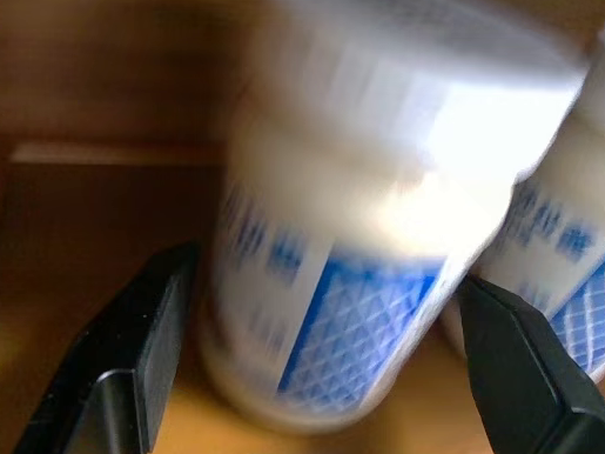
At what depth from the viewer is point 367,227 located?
2.99 inches

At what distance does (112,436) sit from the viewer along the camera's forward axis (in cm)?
7.2

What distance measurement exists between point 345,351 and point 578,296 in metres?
0.061

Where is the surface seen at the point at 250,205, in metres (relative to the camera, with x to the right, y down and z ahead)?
(-0.009, -0.004, 0.085)

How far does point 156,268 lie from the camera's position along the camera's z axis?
0.283ft

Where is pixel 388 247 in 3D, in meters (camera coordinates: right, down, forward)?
(0.014, 0.004, 0.078)

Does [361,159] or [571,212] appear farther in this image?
[571,212]

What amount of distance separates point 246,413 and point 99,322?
0.050 metres

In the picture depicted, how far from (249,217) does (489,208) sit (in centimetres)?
4.4

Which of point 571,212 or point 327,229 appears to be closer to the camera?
point 327,229

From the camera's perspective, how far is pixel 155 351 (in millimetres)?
76

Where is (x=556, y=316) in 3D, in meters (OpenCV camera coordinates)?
(0.064, 0.023, 0.115)

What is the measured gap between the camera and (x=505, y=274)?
0.397 ft

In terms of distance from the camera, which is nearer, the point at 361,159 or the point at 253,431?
the point at 361,159

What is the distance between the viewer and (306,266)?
83 mm

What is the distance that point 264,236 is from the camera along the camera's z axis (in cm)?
8.5

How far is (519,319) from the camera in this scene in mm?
85

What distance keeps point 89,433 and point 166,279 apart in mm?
28

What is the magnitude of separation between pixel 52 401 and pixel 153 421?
0.019 metres

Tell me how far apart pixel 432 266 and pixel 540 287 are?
4.8 centimetres

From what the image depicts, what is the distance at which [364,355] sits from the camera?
0.312 feet
